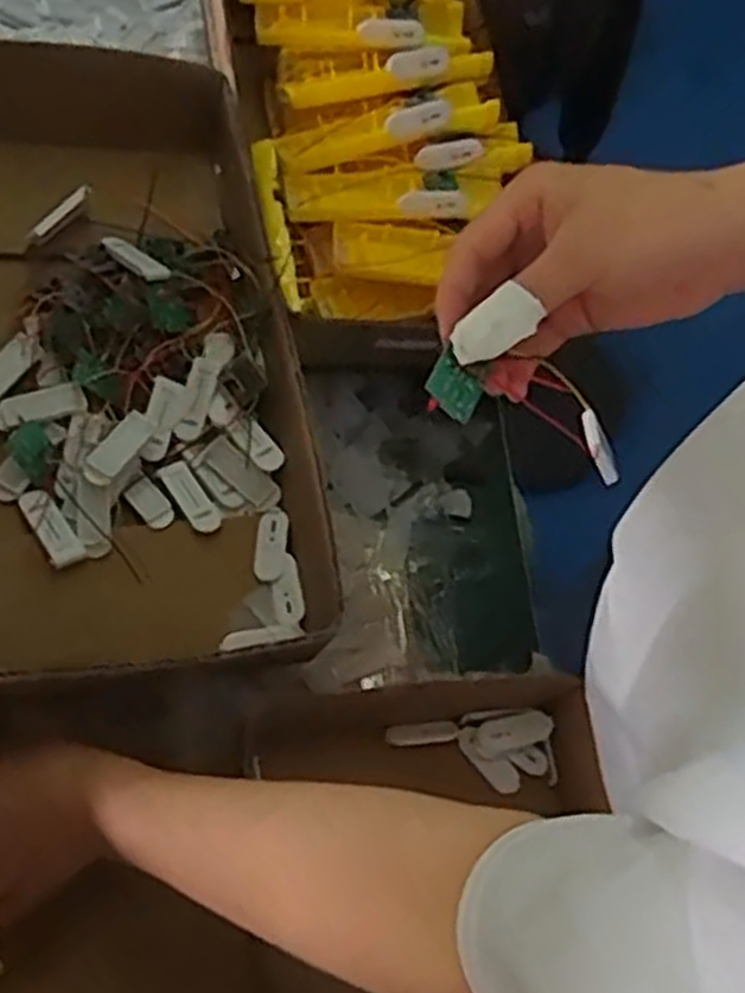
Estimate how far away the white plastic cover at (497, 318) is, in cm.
40.3
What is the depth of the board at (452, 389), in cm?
40.4
